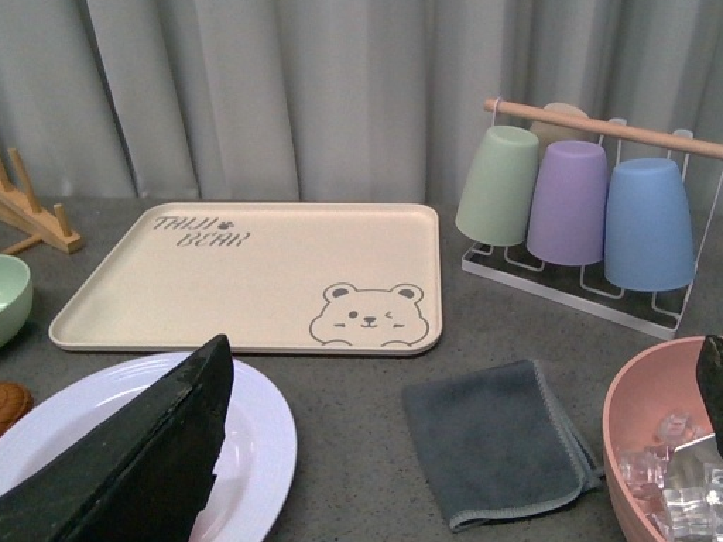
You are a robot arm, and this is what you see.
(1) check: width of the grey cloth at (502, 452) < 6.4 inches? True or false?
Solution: True
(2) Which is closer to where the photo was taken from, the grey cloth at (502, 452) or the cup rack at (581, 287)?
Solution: The grey cloth
